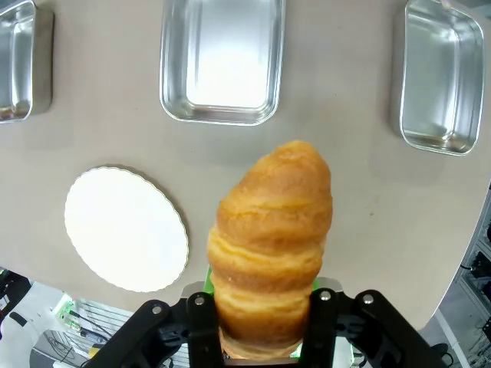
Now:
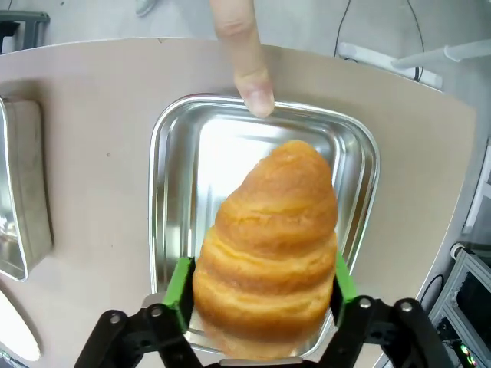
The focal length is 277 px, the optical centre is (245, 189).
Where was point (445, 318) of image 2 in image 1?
[479, 253]
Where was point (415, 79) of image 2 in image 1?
hidden
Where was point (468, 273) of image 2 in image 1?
out of view
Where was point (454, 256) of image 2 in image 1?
hidden
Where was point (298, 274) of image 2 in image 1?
moved
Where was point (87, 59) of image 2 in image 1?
out of view
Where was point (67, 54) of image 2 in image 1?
out of view
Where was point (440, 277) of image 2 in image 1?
hidden
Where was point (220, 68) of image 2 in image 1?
out of view
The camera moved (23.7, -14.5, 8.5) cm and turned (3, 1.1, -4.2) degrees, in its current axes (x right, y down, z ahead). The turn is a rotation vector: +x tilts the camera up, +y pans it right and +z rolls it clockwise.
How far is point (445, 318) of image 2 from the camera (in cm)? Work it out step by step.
In image 1: (479, 253)
Lens distortion: too large to triangulate
Depth ≈ 104.7 cm
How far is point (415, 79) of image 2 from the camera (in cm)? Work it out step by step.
In image 1: hidden, so can't triangulate
Depth ≈ 90.4 cm
